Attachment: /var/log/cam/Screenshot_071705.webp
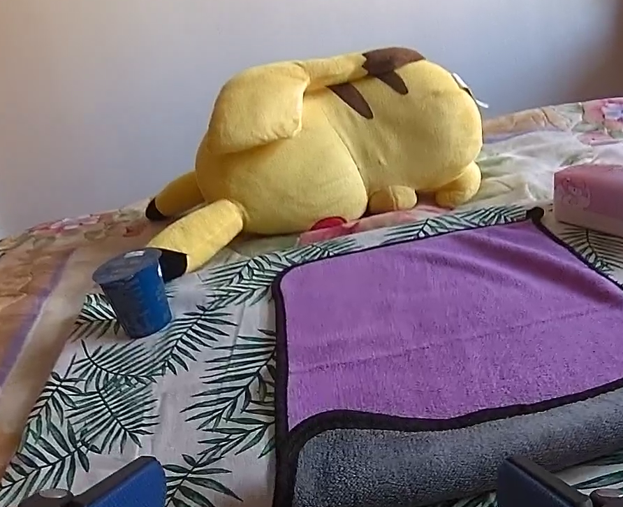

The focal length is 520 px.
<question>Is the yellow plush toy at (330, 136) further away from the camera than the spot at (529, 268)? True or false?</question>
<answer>true</answer>
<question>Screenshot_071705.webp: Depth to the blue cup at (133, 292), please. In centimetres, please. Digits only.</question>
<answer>44.6</answer>
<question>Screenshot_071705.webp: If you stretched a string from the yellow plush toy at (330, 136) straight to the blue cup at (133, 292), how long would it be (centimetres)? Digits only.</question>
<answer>32.4</answer>
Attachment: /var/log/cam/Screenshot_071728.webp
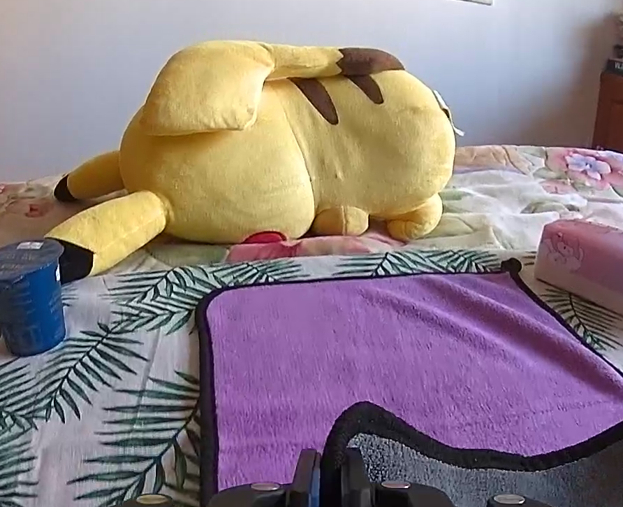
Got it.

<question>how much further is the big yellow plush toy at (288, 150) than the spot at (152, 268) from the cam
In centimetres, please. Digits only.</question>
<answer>7.5</answer>
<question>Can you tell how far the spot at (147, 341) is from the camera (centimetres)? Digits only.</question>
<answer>34.7</answer>
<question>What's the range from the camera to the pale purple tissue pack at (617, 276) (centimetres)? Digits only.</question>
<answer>40.3</answer>
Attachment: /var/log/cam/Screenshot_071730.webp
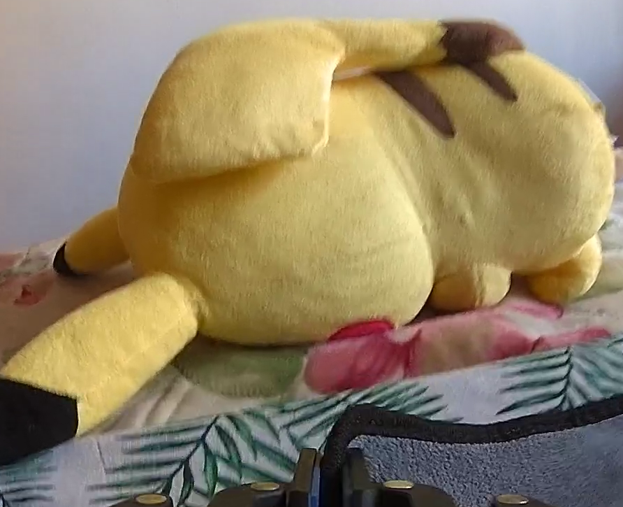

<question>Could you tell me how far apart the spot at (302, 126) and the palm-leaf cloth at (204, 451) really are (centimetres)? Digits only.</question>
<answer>18.6</answer>
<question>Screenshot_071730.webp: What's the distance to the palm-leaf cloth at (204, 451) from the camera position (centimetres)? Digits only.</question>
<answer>22.9</answer>
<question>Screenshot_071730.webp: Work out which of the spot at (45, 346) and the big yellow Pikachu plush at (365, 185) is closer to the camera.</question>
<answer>spot at (45, 346)</answer>
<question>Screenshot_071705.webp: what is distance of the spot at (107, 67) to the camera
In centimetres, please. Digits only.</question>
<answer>151.7</answer>
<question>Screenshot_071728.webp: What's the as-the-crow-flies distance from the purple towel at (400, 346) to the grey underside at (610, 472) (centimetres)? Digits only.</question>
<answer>17.7</answer>
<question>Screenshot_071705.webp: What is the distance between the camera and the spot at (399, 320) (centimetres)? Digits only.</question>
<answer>39.6</answer>
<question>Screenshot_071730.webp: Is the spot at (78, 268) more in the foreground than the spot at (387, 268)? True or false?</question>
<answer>false</answer>
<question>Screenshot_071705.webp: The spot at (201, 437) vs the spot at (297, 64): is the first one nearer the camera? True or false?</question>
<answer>true</answer>
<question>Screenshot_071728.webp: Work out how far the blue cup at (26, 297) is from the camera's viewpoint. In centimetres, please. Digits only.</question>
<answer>31.1</answer>
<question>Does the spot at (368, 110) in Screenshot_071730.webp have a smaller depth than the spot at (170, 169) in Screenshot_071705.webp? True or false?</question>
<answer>true</answer>
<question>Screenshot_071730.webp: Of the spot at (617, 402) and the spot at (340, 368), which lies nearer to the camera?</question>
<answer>spot at (617, 402)</answer>
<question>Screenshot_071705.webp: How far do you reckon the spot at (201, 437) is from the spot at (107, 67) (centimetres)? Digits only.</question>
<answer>151.9</answer>
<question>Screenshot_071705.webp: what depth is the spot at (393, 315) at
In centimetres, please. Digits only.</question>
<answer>40.4</answer>
